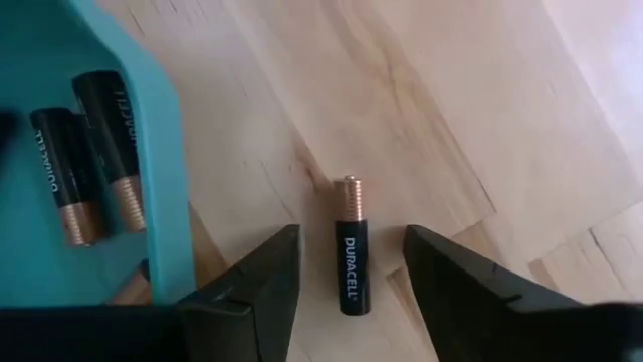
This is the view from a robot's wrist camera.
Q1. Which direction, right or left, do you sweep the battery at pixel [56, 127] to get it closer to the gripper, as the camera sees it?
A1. Right

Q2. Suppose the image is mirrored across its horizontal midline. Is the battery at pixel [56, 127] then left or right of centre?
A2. Left

